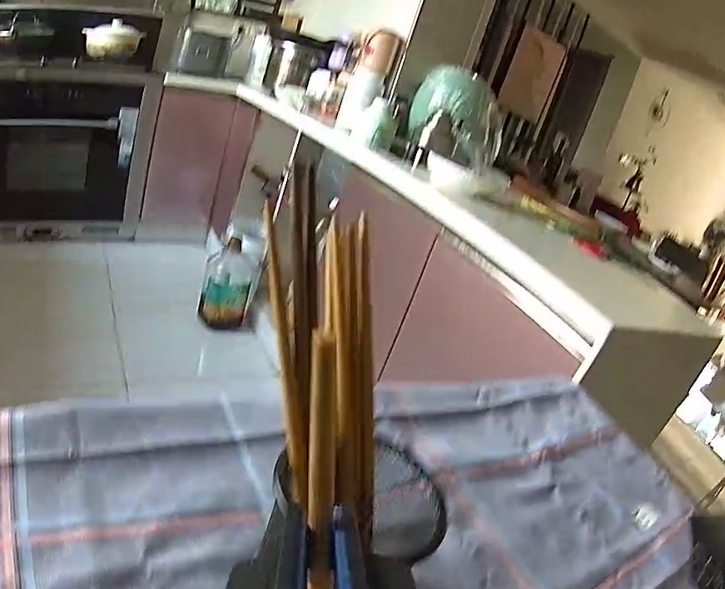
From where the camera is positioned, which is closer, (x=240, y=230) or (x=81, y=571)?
(x=81, y=571)

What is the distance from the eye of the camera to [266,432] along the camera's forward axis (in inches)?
15.02

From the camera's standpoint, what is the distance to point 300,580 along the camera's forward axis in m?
0.085

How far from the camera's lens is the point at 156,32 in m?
2.111

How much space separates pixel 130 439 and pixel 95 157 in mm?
2015

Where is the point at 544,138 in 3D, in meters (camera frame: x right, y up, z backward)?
(1.490, 1.317, -3.904)

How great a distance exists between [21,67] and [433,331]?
1881 mm

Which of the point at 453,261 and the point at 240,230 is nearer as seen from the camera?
the point at 453,261

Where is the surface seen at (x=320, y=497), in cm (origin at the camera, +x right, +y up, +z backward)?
(-1.0, -4.9, -11.8)

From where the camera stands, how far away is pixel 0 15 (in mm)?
1669

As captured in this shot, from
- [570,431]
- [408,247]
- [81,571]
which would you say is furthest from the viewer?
[408,247]

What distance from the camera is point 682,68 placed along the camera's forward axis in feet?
12.205

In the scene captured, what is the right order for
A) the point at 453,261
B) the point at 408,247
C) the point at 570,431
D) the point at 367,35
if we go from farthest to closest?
the point at 367,35 > the point at 408,247 > the point at 453,261 > the point at 570,431

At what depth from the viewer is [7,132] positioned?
1.665 metres

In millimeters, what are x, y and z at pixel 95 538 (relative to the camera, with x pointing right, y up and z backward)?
(-159, -140, -248)

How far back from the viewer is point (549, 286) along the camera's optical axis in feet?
2.582

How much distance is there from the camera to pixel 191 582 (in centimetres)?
24.9

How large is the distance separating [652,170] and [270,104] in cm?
421.5

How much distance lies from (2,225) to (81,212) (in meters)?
0.375

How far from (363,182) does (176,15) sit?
1.728 m

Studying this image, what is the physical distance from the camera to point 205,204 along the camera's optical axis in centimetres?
232.1

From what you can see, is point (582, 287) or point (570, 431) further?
point (582, 287)

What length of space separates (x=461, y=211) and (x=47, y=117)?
5.739 ft
